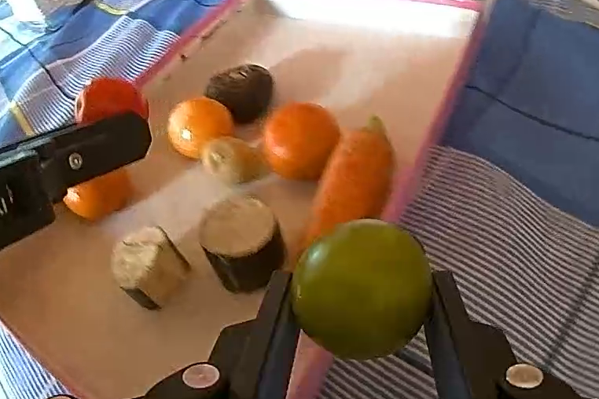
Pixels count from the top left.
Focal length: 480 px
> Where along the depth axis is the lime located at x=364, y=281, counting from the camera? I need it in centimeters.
10.1
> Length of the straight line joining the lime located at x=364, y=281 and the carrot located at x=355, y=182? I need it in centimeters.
10.8
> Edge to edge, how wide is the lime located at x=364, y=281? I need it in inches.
1.3
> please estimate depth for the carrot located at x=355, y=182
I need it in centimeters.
20.8
